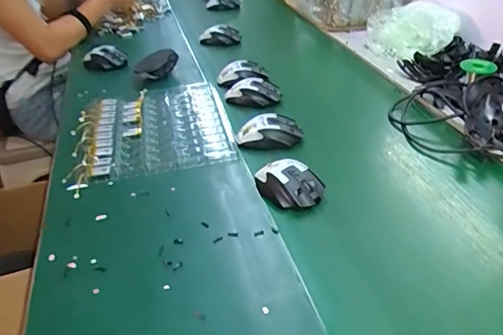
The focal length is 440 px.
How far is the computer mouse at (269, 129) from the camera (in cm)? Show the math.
Opposite edges: (235, 135), (303, 135)
Real span ~ 12.1 cm
Apparent span = 303 - 235 = 68 px
Depth = focal length * real span / apparent span = 440 * 12.1 / 68 = 78.3 cm
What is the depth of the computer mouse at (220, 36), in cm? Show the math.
Opposite edges: (199, 36), (241, 36)
Real span ~ 11.9 cm
Apparent span = 241 - 199 = 42 px
Depth = focal length * real span / apparent span = 440 * 11.9 / 42 = 124.7 cm
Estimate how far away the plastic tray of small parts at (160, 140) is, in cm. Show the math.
Opposite edges: (61, 181), (234, 140)
Real span ~ 32.9 cm
Apparent span = sqrt((234 - 61)**2 + (181 - 140)**2) = 178 px
Depth = focal length * real span / apparent span = 440 * 32.9 / 178 = 81.3 cm
